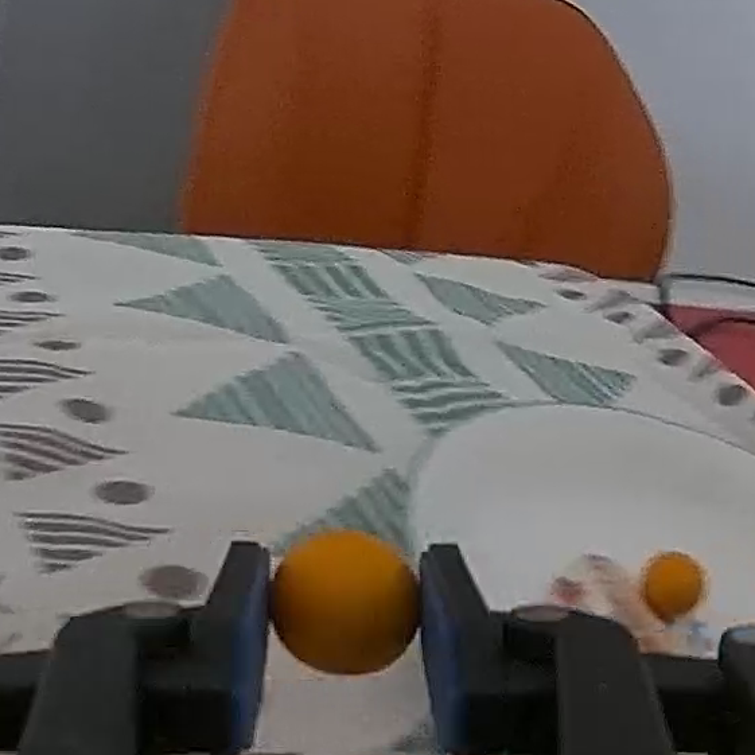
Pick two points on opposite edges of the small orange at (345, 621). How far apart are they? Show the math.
Physical size: about 2.0 cm
Edges: (345, 530), (345, 673)
Size in pixels = 673 - 530 = 143 px
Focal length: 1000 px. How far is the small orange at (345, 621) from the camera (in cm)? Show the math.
Distance = focal length * physical size / size in pixels = 1000 * 2.0 / 143 = 14.0 cm
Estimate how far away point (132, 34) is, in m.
1.64
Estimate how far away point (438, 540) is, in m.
0.30
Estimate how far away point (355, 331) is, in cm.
48.0
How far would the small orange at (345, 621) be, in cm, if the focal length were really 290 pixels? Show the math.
Distance = focal length * physical size / size in pixels = 290 * 2.0 / 143 = 4.1 cm
